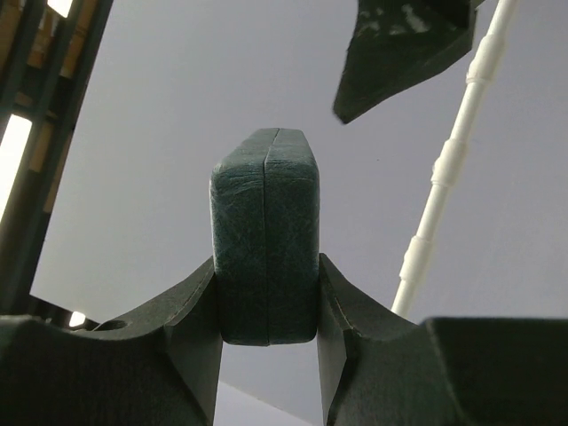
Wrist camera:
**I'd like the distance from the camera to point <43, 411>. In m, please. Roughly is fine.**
0.04 meters

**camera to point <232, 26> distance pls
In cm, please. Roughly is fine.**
67 centimeters

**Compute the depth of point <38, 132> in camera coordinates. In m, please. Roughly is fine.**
1.60 meters

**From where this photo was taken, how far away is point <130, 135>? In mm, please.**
732 millimeters

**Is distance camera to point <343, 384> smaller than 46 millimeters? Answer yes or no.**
no

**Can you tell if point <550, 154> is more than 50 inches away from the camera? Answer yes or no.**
no

